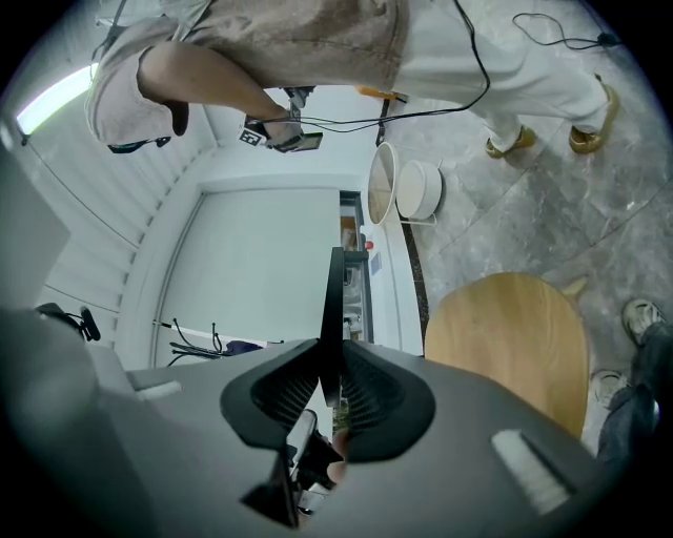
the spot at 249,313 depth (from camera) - 48.7in
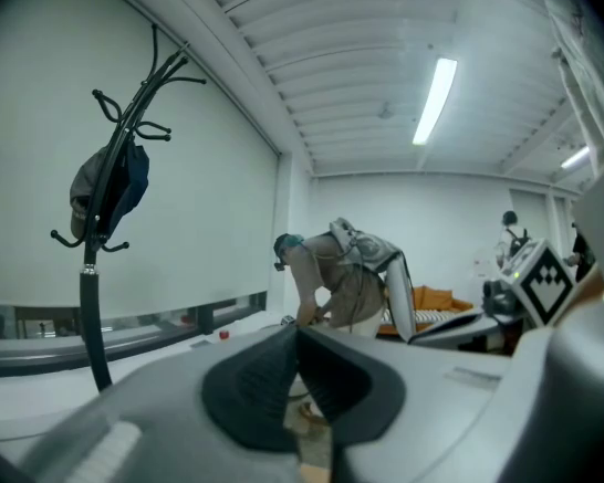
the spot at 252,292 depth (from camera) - 67.1in
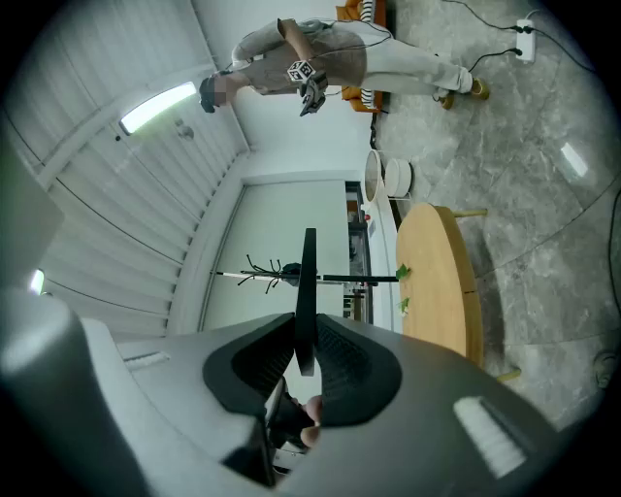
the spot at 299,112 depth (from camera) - 87.2in
